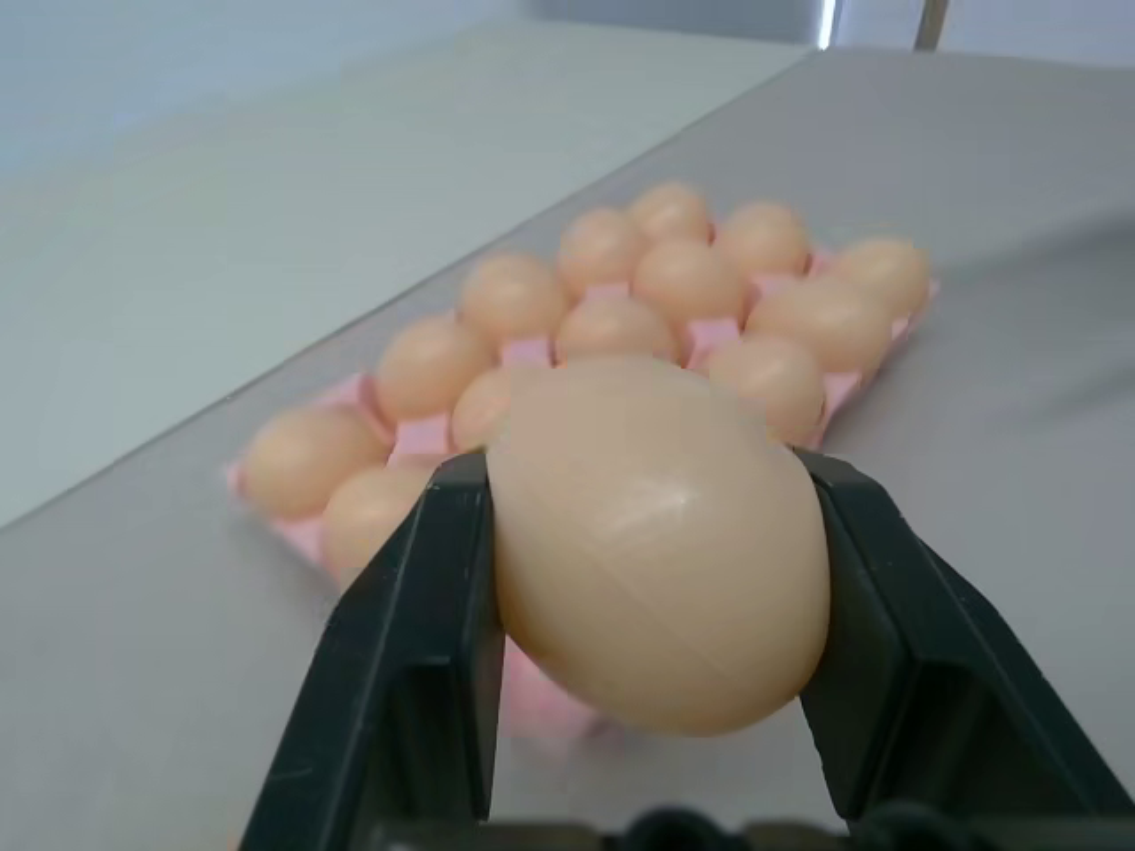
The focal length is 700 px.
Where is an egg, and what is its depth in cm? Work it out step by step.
Location: (309, 451)
Edges: (250, 502), (360, 413)
Size in the image = √((360 − 250)² + (502 − 413)²) = 141 px
Physical size ≈ 3.9 cm
Distance = focal length × physical size ÷ size in the image = 700 × 3.9 ÷ 141 = 19.4 cm
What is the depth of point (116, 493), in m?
0.240
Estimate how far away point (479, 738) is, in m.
0.063
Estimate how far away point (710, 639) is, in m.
0.068
